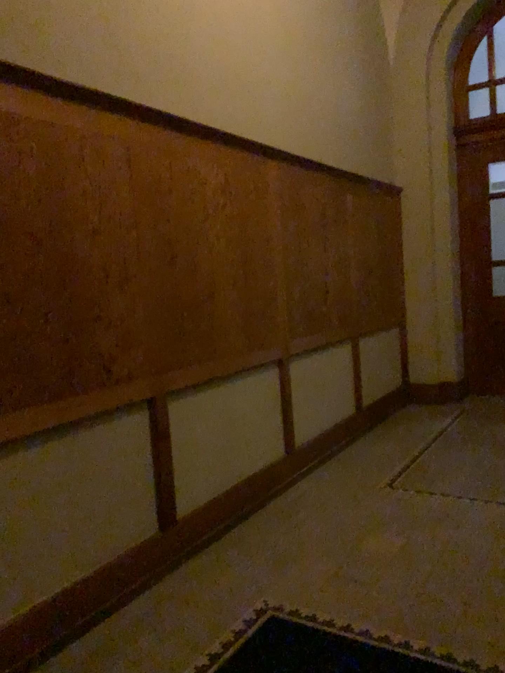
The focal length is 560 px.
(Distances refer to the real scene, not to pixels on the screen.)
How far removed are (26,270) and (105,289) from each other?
1.31 feet

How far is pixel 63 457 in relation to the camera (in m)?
2.31

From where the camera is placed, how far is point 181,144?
2953mm

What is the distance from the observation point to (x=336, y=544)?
2.94 m

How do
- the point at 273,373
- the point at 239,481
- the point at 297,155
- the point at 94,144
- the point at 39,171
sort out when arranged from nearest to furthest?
the point at 39,171 → the point at 94,144 → the point at 239,481 → the point at 273,373 → the point at 297,155

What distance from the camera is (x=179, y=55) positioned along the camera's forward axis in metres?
2.98

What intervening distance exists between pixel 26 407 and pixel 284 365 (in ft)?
6.62

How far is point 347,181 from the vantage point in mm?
4770

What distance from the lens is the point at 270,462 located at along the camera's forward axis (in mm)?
3701

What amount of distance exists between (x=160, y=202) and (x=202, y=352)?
0.83 meters

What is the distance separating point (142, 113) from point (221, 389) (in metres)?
1.52

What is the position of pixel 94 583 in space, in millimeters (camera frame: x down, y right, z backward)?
(1092, -672, -2420)

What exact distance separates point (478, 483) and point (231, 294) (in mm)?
1985

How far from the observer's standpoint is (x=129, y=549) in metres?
2.61

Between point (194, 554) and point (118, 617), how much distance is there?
0.58 meters

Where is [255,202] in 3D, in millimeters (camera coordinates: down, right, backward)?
(-799, 24, -3557)

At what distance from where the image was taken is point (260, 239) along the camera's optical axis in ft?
11.8

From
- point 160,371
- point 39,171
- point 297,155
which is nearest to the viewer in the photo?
point 39,171

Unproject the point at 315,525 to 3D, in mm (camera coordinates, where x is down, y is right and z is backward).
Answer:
(1102, 360, -3160)

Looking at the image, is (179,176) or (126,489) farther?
(179,176)

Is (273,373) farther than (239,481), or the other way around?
(273,373)

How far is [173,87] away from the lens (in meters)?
2.94

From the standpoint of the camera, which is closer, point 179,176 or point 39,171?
point 39,171
